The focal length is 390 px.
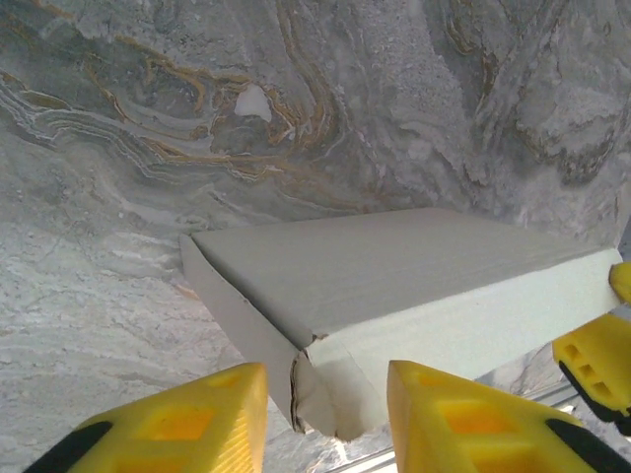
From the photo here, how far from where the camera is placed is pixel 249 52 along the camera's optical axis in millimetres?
200

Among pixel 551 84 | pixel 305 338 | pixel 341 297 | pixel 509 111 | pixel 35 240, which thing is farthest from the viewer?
pixel 551 84

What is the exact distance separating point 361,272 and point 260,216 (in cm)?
9.7

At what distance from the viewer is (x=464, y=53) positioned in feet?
0.92

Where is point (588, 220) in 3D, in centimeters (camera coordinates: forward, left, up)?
(47.5, -33.3, 2.1)

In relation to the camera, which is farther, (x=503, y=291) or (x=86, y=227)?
(x=86, y=227)

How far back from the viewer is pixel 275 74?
21.1 centimetres

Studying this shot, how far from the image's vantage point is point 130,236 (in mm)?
195

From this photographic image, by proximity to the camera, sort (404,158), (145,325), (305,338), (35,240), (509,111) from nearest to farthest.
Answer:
(305,338) < (35,240) < (145,325) < (404,158) < (509,111)

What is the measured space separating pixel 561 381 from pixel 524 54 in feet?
1.68

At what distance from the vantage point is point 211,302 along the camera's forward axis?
0.601 feet

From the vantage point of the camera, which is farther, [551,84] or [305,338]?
[551,84]

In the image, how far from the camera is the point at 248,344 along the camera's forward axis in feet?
0.47

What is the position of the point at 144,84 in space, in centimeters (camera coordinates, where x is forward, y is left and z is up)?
(17.9, 8.2, 7.1)

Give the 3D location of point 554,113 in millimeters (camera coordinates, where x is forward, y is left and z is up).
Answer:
(366, -224, 118)

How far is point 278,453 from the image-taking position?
0.30 metres

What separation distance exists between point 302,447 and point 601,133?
45.3cm

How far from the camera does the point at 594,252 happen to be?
0.19 meters

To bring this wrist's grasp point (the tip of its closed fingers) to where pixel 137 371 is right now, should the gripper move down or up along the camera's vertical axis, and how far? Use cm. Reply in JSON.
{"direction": "down", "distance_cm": 4.2}

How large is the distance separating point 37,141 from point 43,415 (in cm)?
14.0

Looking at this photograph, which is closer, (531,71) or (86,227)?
(86,227)

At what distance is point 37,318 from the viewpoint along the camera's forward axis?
0.602 feet

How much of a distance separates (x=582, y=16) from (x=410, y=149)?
8.85 inches

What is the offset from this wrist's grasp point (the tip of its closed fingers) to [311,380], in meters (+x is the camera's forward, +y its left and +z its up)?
(0.014, 0.004, -0.005)

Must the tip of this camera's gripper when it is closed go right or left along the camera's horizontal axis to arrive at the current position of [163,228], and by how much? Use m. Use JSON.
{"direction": "left", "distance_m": 0.084}

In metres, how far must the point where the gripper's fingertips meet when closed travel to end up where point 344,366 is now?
0.02

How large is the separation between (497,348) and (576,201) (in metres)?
0.39
